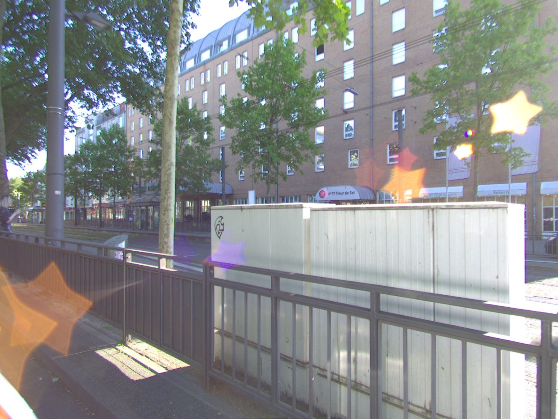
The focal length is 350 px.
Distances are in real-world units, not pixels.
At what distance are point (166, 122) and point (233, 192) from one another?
39967 millimetres

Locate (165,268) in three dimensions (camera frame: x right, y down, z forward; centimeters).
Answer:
(-312, 156, 948)

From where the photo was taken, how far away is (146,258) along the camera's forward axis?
36.7ft

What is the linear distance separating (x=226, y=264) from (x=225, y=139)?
35.7m

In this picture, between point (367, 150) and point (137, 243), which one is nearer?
point (137, 243)

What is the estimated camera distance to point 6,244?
24.8 ft

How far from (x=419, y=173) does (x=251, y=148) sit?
1516cm

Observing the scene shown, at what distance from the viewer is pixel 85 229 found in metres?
37.5

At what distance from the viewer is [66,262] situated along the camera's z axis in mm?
4956

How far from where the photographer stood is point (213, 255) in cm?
1467

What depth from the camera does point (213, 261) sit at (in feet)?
41.1

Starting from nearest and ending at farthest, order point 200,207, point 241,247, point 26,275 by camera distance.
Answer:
point 26,275 < point 241,247 < point 200,207

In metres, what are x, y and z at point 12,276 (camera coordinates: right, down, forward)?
(-5.94, 1.45, 7.64)

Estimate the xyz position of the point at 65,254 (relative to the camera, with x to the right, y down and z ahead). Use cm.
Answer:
(-305, 62, 492)

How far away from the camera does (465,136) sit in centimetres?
1247

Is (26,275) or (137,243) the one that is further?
(137,243)

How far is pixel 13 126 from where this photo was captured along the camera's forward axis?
19.1 m

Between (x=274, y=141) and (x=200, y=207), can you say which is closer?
(x=274, y=141)

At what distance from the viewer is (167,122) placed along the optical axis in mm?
4164

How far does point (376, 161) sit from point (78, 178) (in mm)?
45526

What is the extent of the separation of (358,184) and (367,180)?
3.09 feet

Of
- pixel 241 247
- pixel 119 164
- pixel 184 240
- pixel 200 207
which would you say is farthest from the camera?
pixel 200 207

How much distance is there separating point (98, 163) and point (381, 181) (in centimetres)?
2926
